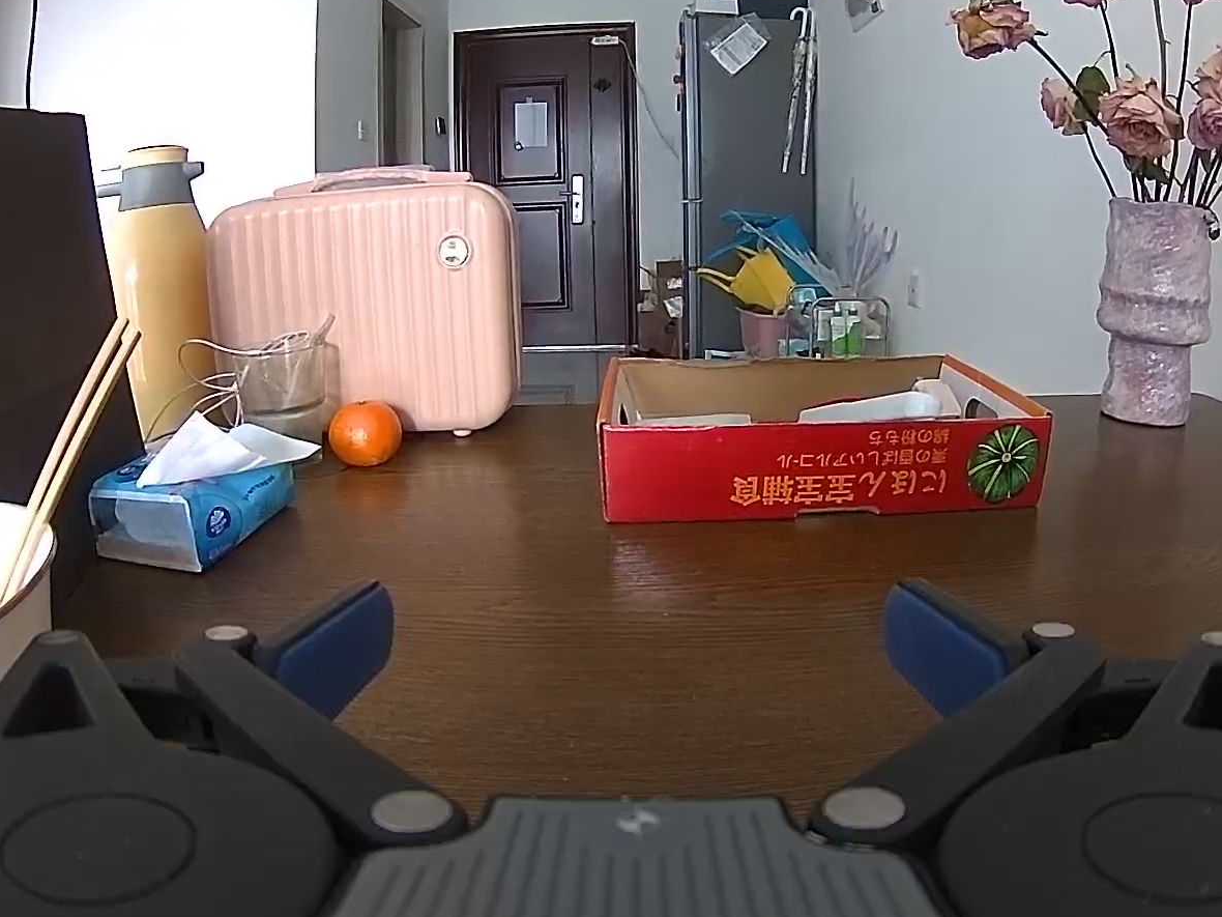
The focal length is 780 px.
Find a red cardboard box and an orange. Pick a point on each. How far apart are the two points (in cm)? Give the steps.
Red cardboard box: at (822, 478), depth ≈ 51.5 cm
Orange: at (367, 433), depth ≈ 62.9 cm
Difference across the image ≈ 35.6 cm
Depth difference = 62.9 − 51.5 = 11.4 cm
Straight-line distance = √(difference across the image² + depth difference²) = √(35.6² + 11.4²) = 37.4 cm
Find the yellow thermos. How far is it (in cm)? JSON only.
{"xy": [154, 286], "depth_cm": 66.5}
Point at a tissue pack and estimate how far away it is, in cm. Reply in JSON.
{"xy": [196, 509], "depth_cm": 42.9}
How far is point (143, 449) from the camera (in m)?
0.554
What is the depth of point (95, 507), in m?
0.432
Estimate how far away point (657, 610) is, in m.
0.413
